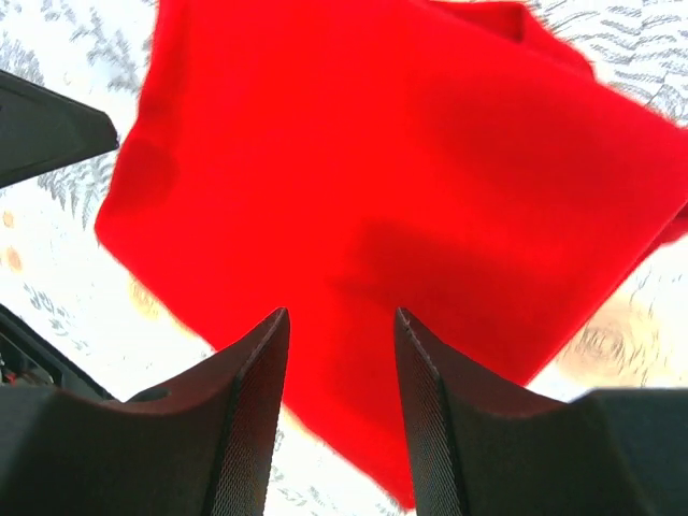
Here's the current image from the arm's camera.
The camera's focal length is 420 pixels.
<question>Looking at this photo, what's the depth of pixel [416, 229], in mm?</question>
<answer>176 mm</answer>
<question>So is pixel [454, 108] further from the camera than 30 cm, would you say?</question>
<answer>No</answer>
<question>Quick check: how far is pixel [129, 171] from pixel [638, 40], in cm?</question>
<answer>24.5 cm</answer>
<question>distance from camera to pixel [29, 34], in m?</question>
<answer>0.295 m</answer>
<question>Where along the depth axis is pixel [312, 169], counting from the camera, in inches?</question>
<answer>7.7 in</answer>
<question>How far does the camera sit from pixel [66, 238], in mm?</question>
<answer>336 mm</answer>
